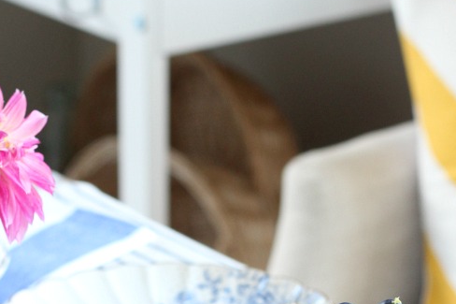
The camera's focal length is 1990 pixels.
The wicker basket at (x=202, y=152) sits 2.34 m from the camera.
